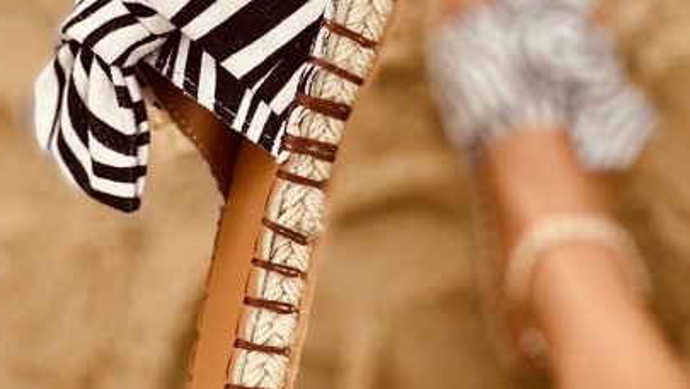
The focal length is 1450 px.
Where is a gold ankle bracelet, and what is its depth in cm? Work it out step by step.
Location: (569, 234)
Endpoints: (506, 261), (634, 243)
Apparent span = √((634 - 506)² + (261 - 243)²) = 129 px
Real span ≈ 6.2 cm
Depth = focal length · real span / apparent span = 1450 · 6.2 / 129 = 69.7 cm
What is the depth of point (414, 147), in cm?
70.6
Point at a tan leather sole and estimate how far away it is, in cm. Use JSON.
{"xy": [290, 198], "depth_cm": 38.9}
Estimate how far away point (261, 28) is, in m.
0.385
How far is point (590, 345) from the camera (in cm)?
64.5
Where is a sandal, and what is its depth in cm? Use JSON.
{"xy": [247, 89], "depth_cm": 39.0}
